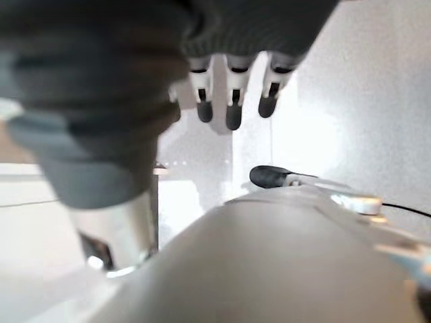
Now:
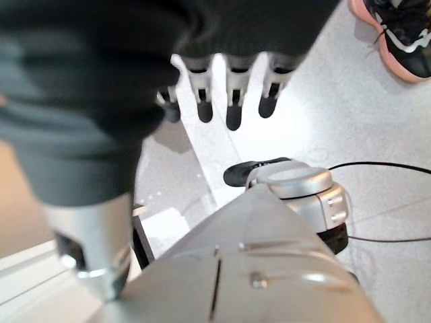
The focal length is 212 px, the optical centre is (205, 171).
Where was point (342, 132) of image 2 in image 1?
[385, 175]
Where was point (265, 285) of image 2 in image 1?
moved
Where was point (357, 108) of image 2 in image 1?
[410, 158]
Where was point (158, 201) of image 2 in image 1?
[181, 169]
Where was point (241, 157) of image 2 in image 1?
[273, 160]
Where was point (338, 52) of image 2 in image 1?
[414, 97]
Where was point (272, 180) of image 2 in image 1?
[319, 186]
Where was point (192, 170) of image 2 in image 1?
[223, 154]
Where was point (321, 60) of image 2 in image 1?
[395, 98]
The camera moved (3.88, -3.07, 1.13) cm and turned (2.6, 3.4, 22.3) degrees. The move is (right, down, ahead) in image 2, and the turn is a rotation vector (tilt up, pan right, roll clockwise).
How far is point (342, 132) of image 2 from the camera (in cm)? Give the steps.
Match in image 1: (385, 175)
Lens distortion: small
Without the rotation = (385, 175) rotated by (-2.6, -3.4, -22.3) degrees = (354, 121)
Disparity in x = 354 − 342 = 12 px
Pixels from centre = 354 − 205 = 149 px
Depth = (focal length × move right − pixels from centre × move ahead) / disparity = (212 × 3.88 − 149 × 1.13) / 12 = (822.56 − 168.37) / 12 = 654.19 / 12 = 54.5 cm
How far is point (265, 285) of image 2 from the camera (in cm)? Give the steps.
Match in image 1: it moved, so can't triangulate
Depth ≈ 6.2 cm
